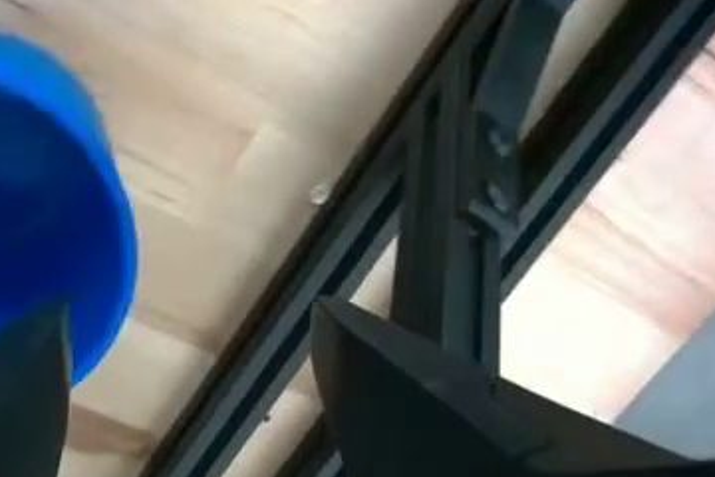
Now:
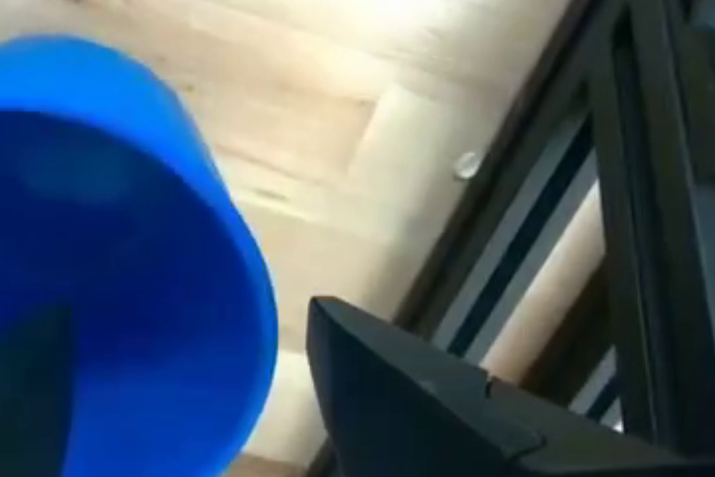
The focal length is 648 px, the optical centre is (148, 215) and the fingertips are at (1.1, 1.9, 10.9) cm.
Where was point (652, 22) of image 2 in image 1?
[450, 101]
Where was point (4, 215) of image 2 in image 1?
out of view
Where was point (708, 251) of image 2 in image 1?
[454, 268]
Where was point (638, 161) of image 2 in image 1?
[425, 204]
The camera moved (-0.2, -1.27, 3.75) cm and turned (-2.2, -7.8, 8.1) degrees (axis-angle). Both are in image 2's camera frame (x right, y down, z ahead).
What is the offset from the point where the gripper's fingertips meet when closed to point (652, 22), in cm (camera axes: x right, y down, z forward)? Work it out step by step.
In image 1: (450, 101)
Lens distortion: small
Corrected for the turn = (450, 101) rotated by (2.2, 7.8, -8.1) degrees = (545, 14)
Shift in x = 545 − 652 = -107 px
Pixels from centre = 545 − 148 = 397 px
Depth = (focal length × move right − pixels from centre × move ahead) ÷ shift = (648 × (-0.2) − 397 × 3.75) ÷ (-107) = (-129.6 − 1488.75) ÷ (-107) = -1618.35 ÷ (-107) = 15.1 cm
Right of the camera ≈ 11.9 cm
Down from the camera ≈ -4.5 cm
Offset = (right, down, depth) − fingertips = (11.9, -4.5, 15.1) − (1.1, 1.9, 10.9) = (10.8, -6.4, 4.2) cm
Between the fingers? no
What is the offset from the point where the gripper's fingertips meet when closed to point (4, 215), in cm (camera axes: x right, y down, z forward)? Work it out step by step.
In image 1: out of view, so can't triangulate
Depth by eye ≈ 18.0 cm
Right of the camera = (x − centre x) × depth ÷ focal length = (4 − 148) × 18.0 ÷ 648 = -4.0 cm
Down from the camera = (y − centre y) × depth ÷ focal length = (215 − 215) × 18.0 ÷ 648 = 0.0 cm
Offset = (right, down, depth) − fingertips = (-4.0, 0.0, 18.0) − (1.1, 1.9, 10.9) = (-5.1, -1.9, 7.1) cm
Between the fingers? no
